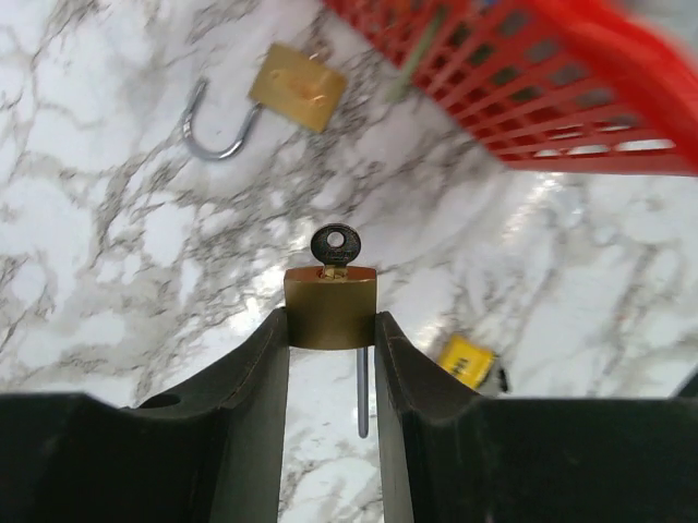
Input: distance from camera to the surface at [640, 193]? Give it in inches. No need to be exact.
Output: 15 in.
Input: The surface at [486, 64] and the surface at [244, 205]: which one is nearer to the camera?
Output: The surface at [486, 64].
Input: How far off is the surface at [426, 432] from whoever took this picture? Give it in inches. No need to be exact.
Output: 2 in.
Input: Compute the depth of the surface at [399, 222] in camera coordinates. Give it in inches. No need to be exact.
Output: 15 in.
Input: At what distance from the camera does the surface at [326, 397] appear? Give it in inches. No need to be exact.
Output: 15 in.
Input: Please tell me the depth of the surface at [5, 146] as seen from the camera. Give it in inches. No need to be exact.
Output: 14 in.
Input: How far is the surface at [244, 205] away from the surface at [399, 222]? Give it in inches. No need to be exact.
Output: 5 in.
